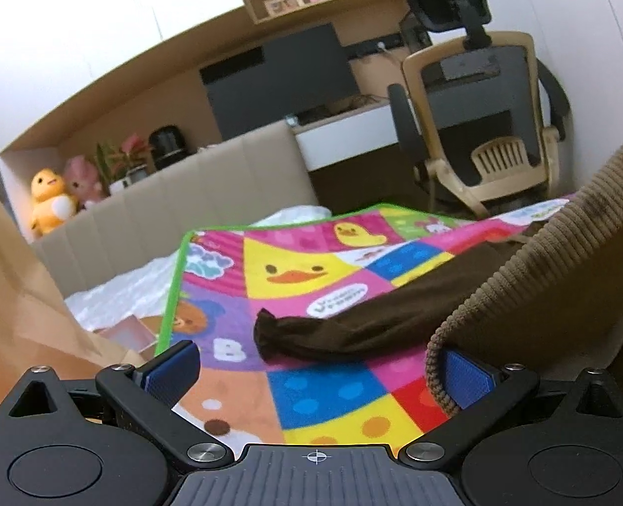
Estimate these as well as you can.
Q: distance between the surface at (58, 100) and the surface at (192, 89)? Answer: 0.69 metres
What depth would a depth sensor at the camera report for the surface at (192, 89)? Answer: 1.70 metres
How far is the surface at (332, 114) from me, looking through this camera? Answer: 1.69 metres
please estimate depth for the surface at (144, 85) Answer: 1.62 metres
please estimate depth for the surface at (58, 100) Answer: 1.30 metres
Please estimate how far the surface at (144, 85) lies from the surface at (332, 114). Answer: 0.97 metres
how far apart the surface at (117, 404) and the surface at (411, 329) Answer: 0.30 metres
Which of these two is further from the camera: the surface at (117, 404), the surface at (17, 138)? Answer: the surface at (17, 138)
